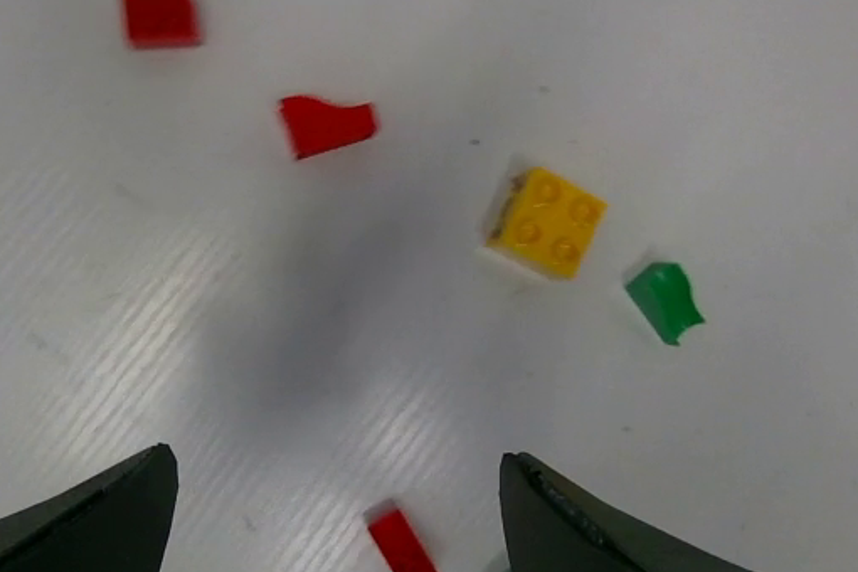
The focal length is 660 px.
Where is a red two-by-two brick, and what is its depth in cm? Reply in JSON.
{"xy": [407, 559], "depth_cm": 26.3}
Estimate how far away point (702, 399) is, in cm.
28.3
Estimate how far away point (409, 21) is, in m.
0.240
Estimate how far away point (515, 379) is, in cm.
27.0
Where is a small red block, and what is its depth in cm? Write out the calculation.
Location: (160, 15)
Edge pixels: (126, 20), (196, 17)
Apparent size = √((196 − 126)² + (20 − 17)²) = 70 px
Real size ≈ 2.3 cm
Depth = focal length × real size / apparent size = 660 × 2.3 / 70 = 21.7 cm
